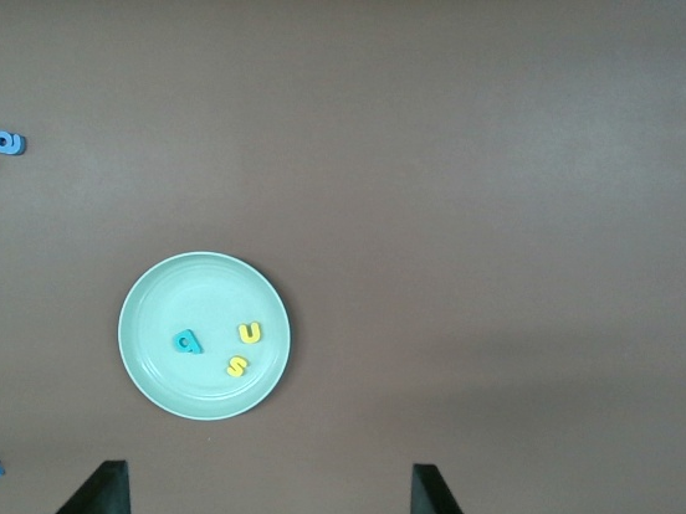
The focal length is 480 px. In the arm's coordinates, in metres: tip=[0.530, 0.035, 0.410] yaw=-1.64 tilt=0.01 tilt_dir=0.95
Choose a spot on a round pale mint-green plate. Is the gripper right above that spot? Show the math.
Round pale mint-green plate: at (208, 294)
Where the gripper would land: (298, 312)
Gap right in the picture ≈ -0.106 m
Gap up in the picture ≈ 0.024 m
Picture right, in the arm's axes = (cos(yaw), sin(yaw)) = (cos(-1.64), sin(-1.64)) = (-0.069, -0.998)
Picture up, in the arm's axes = (-sin(yaw), cos(yaw)) = (0.998, -0.069)
Move = gap right × picture right + gap up × picture up = -0.106 × (-0.069, -0.998) + 0.024 × (0.998, -0.069) = (0.031, 0.104) m
New position = tip + move = (0.530, 0.035) + (0.031, 0.104) = (0.561, 0.139) m
Length of the move = √(0.031² + 0.104²) = 0.109 m
Lined up (within 0.02 m)? 0.109 ≥ 0.02, so no
